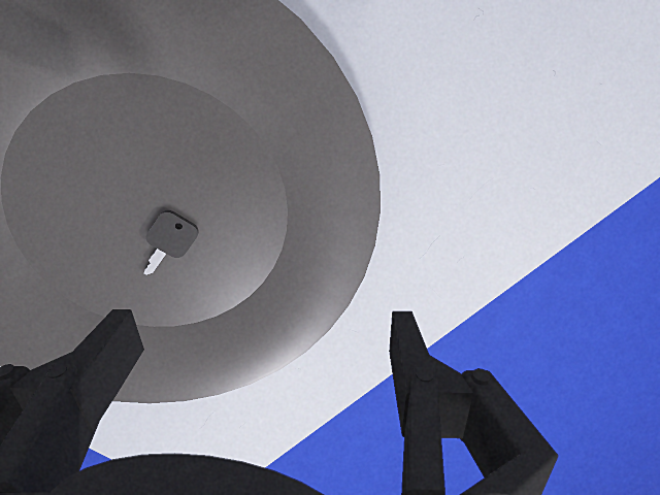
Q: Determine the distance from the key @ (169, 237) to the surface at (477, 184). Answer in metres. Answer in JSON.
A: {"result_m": 0.195}
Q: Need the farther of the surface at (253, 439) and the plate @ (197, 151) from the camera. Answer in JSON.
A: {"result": "surface at (253, 439)"}
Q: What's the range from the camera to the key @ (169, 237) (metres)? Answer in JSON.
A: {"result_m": 0.228}
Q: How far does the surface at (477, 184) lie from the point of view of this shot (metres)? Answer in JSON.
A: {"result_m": 0.259}
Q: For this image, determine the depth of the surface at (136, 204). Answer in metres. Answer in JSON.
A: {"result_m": 0.221}
